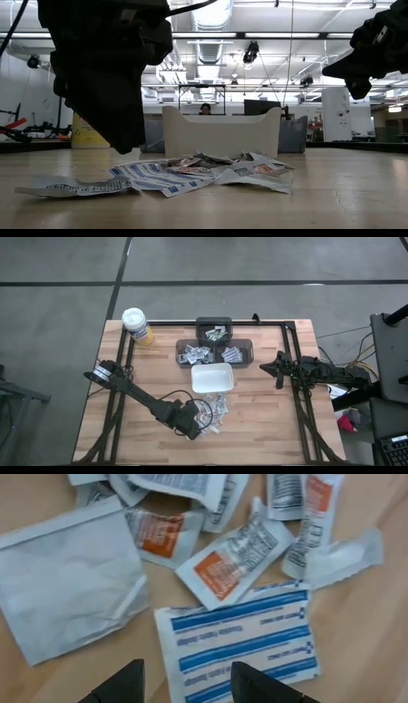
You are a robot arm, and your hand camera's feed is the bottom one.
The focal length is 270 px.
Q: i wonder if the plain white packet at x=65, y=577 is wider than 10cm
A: no
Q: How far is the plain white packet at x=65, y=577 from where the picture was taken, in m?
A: Depth: 0.126m.
